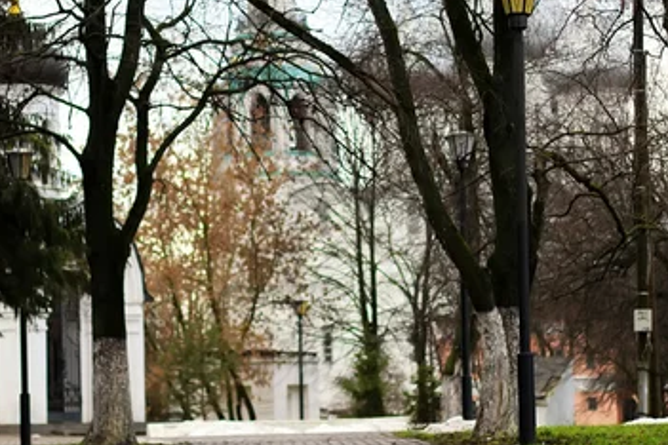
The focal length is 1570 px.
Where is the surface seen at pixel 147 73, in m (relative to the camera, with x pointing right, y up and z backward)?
(-2.98, 2.38, -24.98)

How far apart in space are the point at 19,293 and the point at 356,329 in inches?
1179

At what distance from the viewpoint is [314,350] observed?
61433 millimetres

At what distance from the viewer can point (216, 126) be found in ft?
172

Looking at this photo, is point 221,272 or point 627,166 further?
point 221,272

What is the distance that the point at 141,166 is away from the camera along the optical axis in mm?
25323

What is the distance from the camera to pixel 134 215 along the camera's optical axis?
989 inches

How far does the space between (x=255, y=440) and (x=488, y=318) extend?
1284 cm

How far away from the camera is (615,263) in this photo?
3315 cm

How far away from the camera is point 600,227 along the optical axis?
40.4m

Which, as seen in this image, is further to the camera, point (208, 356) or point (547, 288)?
point (208, 356)

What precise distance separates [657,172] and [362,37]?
12.5 m

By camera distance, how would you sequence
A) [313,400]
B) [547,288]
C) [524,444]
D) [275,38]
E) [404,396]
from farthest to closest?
1. [313,400]
2. [404,396]
3. [547,288]
4. [275,38]
5. [524,444]

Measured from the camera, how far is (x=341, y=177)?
49.8 metres

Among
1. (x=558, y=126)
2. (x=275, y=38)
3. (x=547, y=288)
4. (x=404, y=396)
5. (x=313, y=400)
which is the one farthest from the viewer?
(x=313, y=400)

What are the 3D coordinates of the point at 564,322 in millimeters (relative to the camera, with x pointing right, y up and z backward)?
(6804, -2953, -46993)

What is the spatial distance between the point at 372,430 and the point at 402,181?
25.0 feet

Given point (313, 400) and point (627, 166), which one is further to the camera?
point (313, 400)

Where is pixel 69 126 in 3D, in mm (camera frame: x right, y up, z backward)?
(-4357, 1583, -25737)

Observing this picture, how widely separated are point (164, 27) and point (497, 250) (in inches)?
239

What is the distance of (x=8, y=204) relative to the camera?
23.9m

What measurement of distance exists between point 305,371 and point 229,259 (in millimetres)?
11490

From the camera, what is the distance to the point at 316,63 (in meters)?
23.0
